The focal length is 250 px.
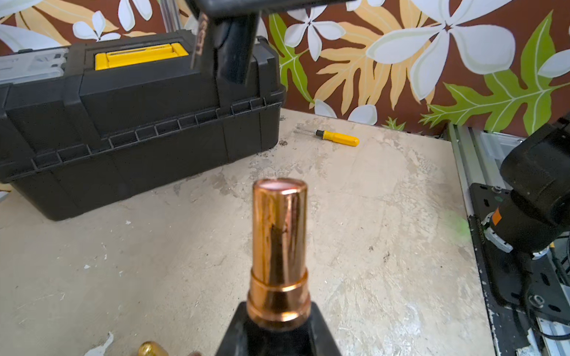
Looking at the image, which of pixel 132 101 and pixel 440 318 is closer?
pixel 440 318

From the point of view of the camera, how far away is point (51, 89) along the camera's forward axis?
282mm

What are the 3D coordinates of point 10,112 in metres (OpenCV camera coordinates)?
(-0.305, -0.068, 0.265)

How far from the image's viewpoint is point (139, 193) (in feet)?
1.327

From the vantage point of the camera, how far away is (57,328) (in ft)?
0.863

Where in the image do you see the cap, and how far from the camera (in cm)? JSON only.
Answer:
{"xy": [232, 48], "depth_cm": 8.6}

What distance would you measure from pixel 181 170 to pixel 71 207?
160 millimetres

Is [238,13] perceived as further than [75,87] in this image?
No

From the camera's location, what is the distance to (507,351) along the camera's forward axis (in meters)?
0.260

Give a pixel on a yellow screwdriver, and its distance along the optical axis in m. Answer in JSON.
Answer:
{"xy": [338, 138], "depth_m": 0.516}

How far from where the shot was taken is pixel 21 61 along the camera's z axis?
0.323 m

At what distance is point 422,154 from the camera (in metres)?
0.501

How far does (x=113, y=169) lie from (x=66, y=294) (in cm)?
15.6

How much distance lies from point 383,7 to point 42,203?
2.153ft

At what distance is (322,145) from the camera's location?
1.690ft

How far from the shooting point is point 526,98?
49.8 centimetres

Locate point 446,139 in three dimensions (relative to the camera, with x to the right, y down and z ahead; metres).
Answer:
(0.370, -0.082, 0.571)

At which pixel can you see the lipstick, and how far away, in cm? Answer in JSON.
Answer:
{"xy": [279, 242], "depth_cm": 6.5}

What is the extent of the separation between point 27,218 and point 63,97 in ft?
0.712

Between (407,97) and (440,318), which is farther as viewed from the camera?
(407,97)
